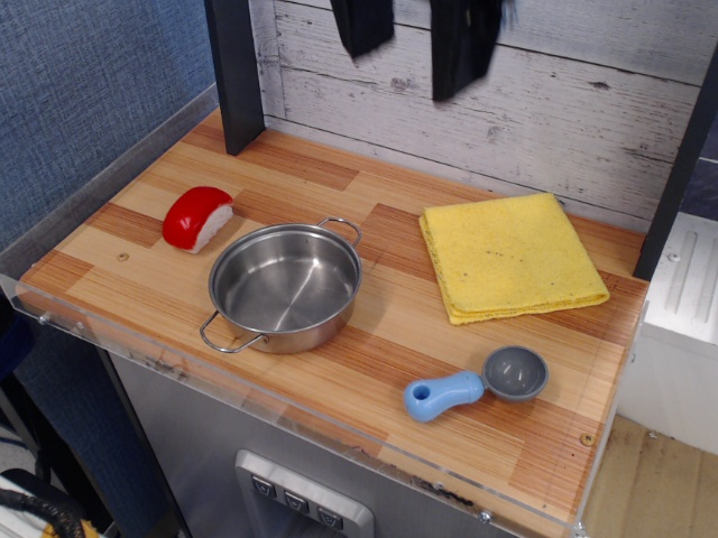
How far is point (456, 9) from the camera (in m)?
0.245
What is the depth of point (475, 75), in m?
0.288
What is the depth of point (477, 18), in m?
0.253
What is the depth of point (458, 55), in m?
0.260
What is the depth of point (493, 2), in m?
0.244
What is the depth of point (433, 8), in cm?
25.3
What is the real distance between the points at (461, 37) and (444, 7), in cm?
1.3
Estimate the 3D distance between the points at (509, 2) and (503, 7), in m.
0.004
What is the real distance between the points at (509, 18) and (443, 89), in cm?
3.9
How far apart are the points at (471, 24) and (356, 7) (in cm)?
6.7
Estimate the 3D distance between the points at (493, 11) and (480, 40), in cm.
3.3
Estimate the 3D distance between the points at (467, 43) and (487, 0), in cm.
1.7
